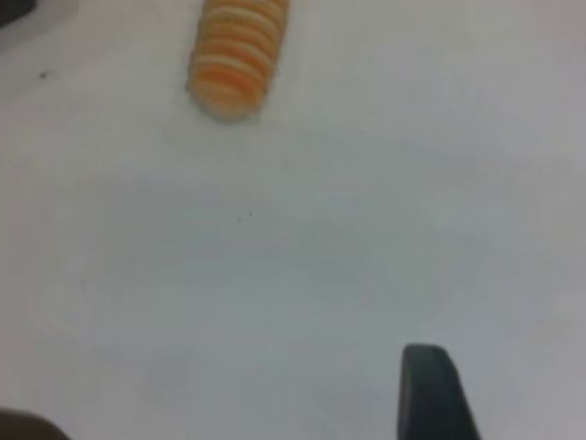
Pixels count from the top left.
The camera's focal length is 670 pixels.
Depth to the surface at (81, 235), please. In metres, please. 0.463
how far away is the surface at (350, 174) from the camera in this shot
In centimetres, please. 49.8
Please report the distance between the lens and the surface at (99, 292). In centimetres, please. 44.6
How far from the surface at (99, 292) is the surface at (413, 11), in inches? 13.6
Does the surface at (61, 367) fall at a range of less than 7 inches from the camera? nope
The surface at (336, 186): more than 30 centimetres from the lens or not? yep
